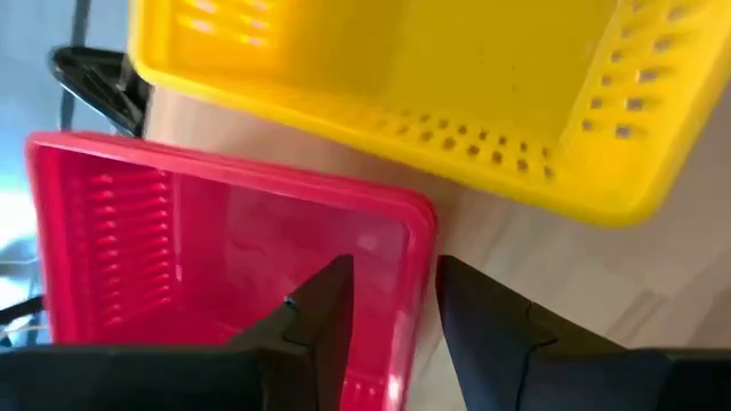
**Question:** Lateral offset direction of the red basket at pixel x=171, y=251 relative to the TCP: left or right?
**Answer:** left

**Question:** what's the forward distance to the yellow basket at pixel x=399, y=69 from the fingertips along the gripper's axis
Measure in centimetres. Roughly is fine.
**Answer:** 9

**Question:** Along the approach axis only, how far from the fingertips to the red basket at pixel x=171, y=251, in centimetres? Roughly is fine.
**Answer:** 10

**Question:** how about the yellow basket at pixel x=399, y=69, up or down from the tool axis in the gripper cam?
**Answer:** up

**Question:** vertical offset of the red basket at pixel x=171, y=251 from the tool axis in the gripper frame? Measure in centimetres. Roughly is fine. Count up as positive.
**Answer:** -4

